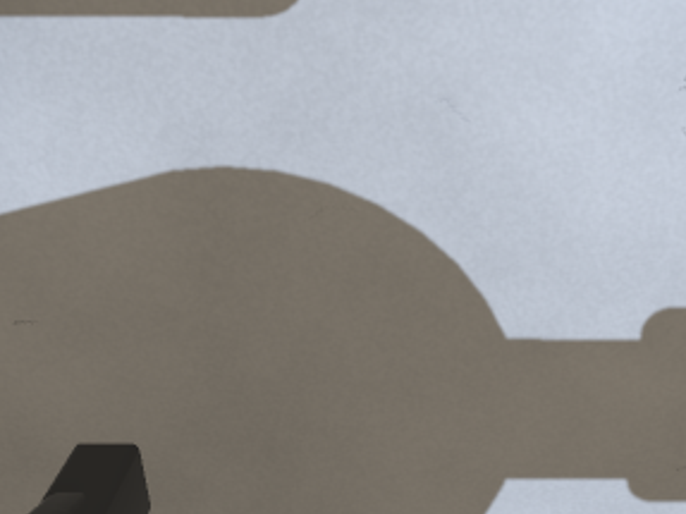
The distance from the camera to the spot at pixel x=58, y=288 comes out to 5 inches.
In camera coordinates, the spot at pixel x=245, y=46 has a depth of 4 inches.
The distance from the camera to the spot at pixel x=120, y=17 is 4 inches.
